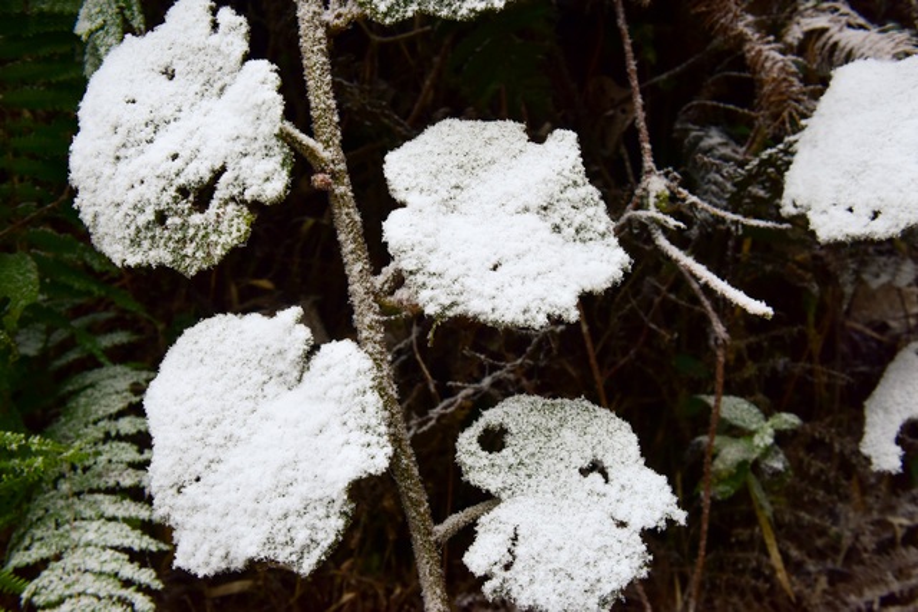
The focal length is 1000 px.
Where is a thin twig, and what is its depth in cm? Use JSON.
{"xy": [710, 277], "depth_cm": 38.3}
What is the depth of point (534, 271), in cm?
35.6
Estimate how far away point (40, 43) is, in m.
0.47
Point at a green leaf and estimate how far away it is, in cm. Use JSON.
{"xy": [737, 412], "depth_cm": 53.1}
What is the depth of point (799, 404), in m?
0.61
